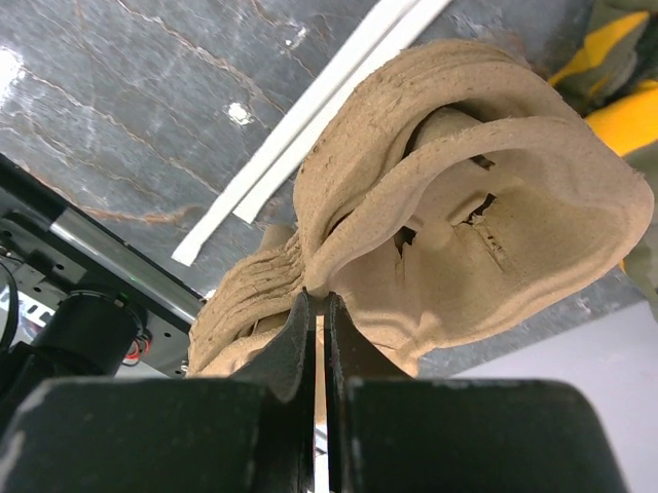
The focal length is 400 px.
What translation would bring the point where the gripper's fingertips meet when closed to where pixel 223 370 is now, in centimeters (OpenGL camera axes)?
(-4.1, -3.1, -1.9)

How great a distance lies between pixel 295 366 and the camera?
83 mm

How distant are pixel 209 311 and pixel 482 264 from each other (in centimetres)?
12.2

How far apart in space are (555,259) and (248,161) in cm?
17.8

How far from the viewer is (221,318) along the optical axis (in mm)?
174

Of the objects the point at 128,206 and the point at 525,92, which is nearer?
the point at 525,92

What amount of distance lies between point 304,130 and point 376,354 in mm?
173

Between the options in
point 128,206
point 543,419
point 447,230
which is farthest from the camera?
point 128,206

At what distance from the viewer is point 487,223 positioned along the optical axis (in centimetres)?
16.5

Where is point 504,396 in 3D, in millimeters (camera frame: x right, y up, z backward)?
(15, -12, -33)

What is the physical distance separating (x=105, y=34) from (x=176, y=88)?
42 mm

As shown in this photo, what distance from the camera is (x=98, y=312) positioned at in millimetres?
301

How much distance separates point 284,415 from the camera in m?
0.044

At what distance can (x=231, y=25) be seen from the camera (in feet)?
0.667

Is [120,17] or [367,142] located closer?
[367,142]

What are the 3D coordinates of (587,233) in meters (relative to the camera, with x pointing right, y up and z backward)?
(0.091, 0.005, -0.139)

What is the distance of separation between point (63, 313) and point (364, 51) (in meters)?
0.275

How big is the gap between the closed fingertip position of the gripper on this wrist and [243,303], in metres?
0.041

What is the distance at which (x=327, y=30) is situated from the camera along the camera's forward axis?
0.202 meters

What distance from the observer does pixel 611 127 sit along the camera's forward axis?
0.192 meters

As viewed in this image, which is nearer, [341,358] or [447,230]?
[341,358]

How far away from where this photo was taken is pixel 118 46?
0.213 m

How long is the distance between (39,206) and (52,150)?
0.057 m

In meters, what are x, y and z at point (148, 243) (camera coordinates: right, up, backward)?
(-0.133, 0.003, -0.298)

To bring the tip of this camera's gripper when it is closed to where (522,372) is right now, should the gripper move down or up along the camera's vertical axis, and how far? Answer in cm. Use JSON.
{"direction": "down", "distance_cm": 9.5}

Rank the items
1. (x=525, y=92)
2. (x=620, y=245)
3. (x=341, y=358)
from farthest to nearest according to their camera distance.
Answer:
(x=620, y=245)
(x=525, y=92)
(x=341, y=358)

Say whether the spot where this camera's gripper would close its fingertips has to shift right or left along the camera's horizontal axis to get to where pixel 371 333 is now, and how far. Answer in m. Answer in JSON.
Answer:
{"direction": "right", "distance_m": 0.019}
